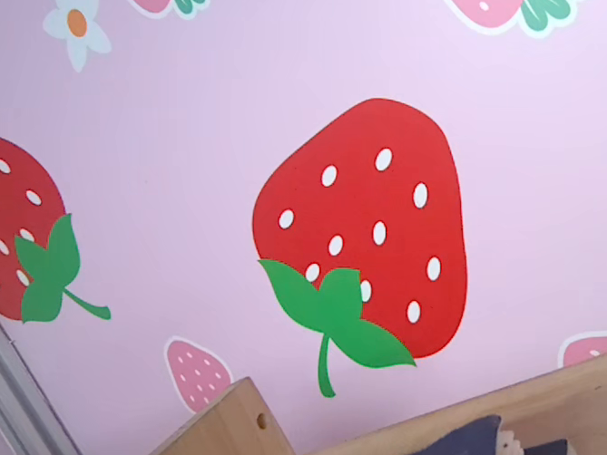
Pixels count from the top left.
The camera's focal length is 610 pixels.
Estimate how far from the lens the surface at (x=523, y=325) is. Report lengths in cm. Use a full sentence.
The range from the camera to the surface at (x=523, y=325) is 37.5 centimeters.
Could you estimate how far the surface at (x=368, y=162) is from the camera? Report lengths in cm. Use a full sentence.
The camera is separated from the surface at (x=368, y=162) by 40.6 centimeters.
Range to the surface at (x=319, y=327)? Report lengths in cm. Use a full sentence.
The distance between the lens and the surface at (x=319, y=327) is 47.2 centimeters.
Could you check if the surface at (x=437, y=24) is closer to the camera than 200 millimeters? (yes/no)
no
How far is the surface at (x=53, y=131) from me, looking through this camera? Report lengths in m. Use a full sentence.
Measured from the camera, the surface at (x=53, y=131) is 0.562 meters away.
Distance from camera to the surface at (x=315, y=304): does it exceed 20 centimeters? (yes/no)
yes
